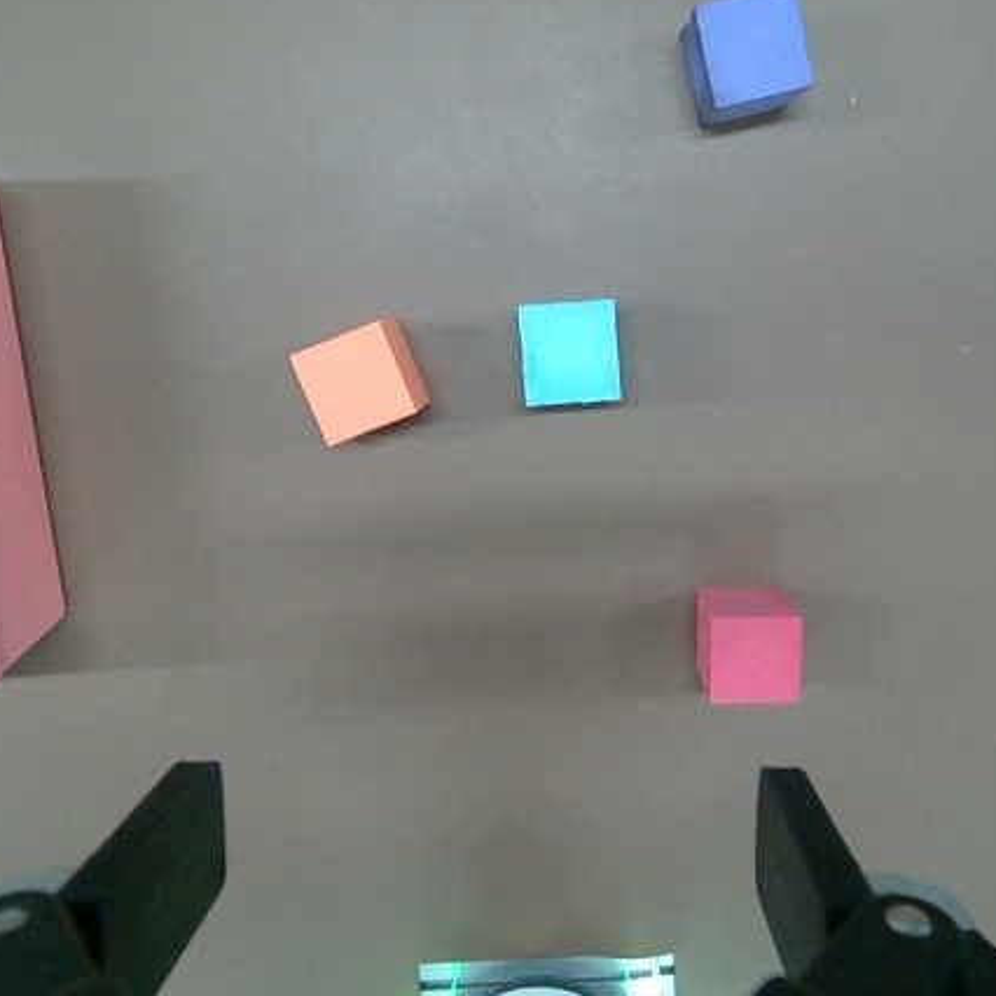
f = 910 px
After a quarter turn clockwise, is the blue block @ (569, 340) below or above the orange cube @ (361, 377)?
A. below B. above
A.
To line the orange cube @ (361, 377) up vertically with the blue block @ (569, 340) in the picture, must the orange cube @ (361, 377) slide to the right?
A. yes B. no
A.
